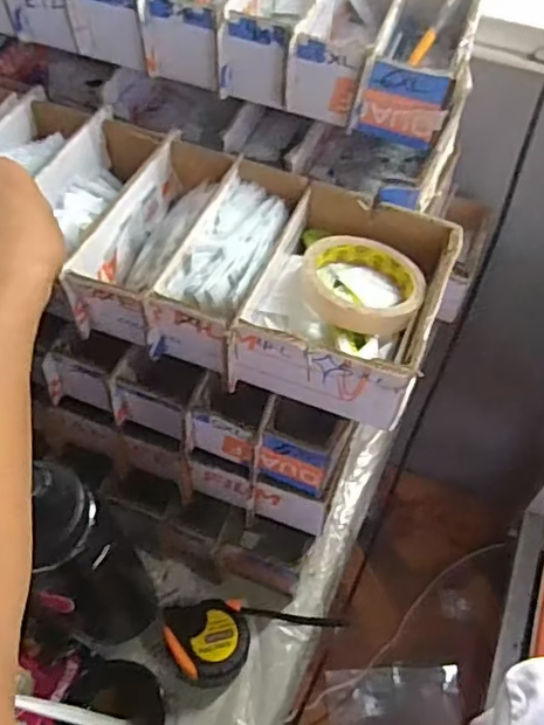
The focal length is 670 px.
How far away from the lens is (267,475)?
0.561m

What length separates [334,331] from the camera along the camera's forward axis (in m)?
0.495

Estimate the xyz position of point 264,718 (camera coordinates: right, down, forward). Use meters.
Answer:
(-0.005, 0.325, 0.612)

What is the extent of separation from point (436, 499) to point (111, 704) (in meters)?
1.066

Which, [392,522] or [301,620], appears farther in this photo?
[392,522]

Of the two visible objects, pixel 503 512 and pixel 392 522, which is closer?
pixel 503 512

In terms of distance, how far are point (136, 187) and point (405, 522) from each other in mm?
1195

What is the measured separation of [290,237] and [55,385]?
0.232 meters

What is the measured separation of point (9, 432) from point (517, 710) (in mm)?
413

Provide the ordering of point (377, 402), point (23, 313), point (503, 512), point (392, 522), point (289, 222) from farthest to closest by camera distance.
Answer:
point (392, 522)
point (503, 512)
point (289, 222)
point (377, 402)
point (23, 313)

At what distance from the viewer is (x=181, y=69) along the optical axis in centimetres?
58.7

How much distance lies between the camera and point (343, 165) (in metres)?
0.625

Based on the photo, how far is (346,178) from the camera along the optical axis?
2.038ft

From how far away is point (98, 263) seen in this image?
0.520 metres

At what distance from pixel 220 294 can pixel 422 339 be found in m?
0.150

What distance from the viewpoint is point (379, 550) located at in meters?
1.567

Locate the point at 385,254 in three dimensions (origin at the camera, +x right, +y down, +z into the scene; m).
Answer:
(0.092, -0.087, 0.536)

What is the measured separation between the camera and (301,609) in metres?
0.664

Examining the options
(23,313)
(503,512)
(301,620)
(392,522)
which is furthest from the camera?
(392,522)

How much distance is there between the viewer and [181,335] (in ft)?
1.630

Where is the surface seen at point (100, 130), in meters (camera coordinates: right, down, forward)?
(-0.143, -0.196, 0.585)

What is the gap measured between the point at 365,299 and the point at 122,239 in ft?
0.641

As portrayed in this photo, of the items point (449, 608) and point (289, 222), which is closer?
point (289, 222)
